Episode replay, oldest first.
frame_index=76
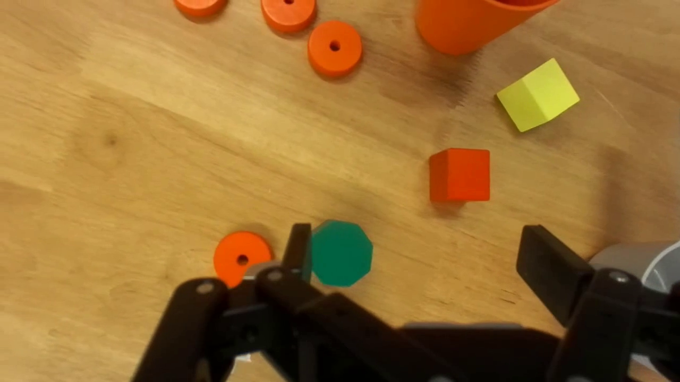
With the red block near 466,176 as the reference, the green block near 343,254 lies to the left in the picture.
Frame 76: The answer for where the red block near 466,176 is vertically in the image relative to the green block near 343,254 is up.
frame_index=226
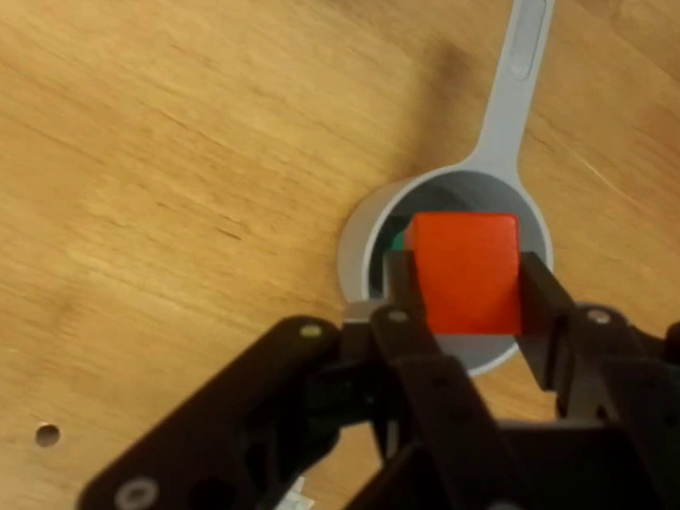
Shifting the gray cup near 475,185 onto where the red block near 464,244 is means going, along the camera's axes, 0.8 inches left, 0.9 inches down and 3.6 inches back.
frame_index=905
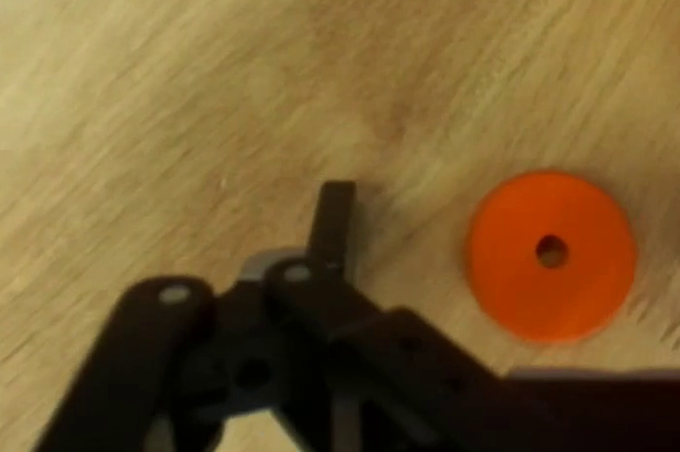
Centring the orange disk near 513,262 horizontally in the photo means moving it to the left.
